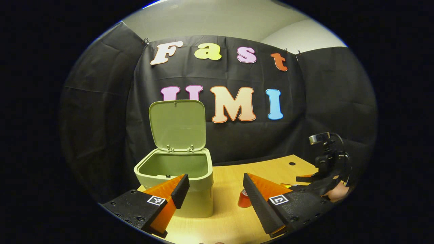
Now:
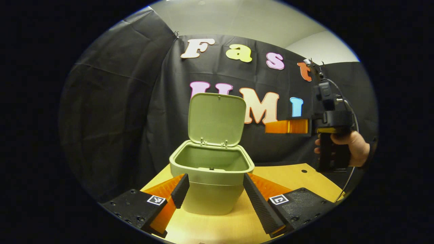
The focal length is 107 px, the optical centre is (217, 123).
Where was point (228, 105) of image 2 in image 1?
[186, 110]
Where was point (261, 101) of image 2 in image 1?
[234, 98]
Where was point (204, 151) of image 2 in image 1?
[173, 158]
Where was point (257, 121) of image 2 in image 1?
[232, 118]
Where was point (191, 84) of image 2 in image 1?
[162, 90]
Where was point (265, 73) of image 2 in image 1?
[236, 69]
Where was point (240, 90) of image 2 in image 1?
[211, 89]
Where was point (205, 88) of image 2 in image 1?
[176, 92]
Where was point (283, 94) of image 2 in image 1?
[258, 87]
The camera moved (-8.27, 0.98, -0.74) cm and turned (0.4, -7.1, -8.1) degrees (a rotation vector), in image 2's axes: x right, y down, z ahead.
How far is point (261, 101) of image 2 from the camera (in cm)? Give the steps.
Same point in image 1: (234, 98)
Lens distortion: too large to triangulate
Depth ~ 72.4 cm
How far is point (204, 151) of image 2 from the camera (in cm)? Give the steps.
Same point in image 1: (173, 158)
Lens distortion: too large to triangulate
Depth ~ 36.4 cm
